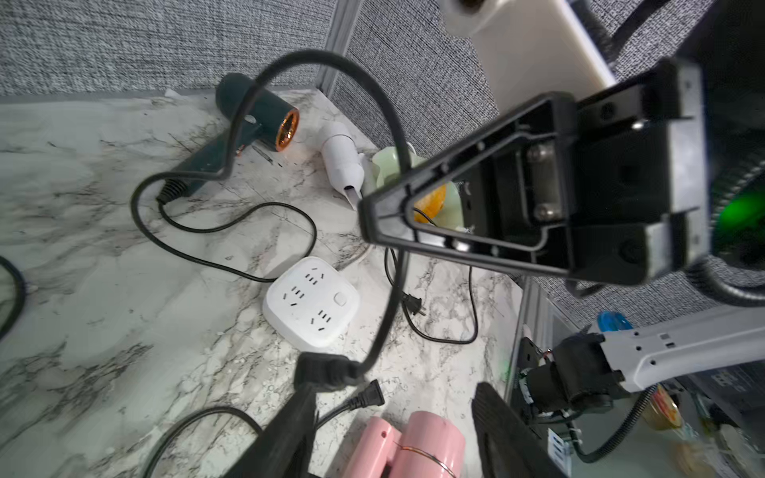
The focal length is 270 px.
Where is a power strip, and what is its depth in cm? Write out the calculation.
Location: (312, 301)
Edge pixels: (281, 334), (339, 274)
Size in the image = sqrt((339 - 281)^2 + (334 - 274)^2) = 83 px
True size ≈ 9.7 cm
Distance = focal length * true size / size in the image = 270 * 9.7 / 83 = 31.6 cm
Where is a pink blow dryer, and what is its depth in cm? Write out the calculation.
Location: (423, 452)
Edge pixels: (358, 444), (464, 444)
Size in the image = 464 - 358 = 106 px
True size ≈ 10.9 cm
Distance = focal length * true size / size in the image = 270 * 10.9 / 106 = 27.8 cm
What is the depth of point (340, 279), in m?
0.35
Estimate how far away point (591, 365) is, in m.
0.36
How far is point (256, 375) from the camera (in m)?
0.27
